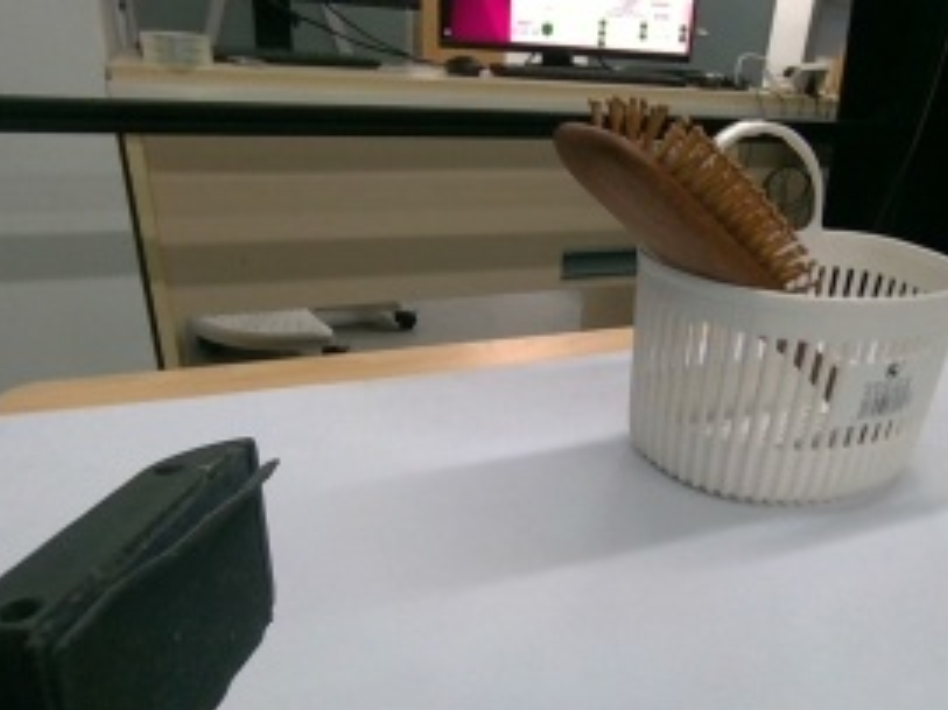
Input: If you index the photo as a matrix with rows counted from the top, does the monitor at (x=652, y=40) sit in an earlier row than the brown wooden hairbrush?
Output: yes
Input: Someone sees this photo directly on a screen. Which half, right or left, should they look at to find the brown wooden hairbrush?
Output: right
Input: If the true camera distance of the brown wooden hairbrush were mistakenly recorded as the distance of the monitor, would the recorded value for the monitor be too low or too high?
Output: too low
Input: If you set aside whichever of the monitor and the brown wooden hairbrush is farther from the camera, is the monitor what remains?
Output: no
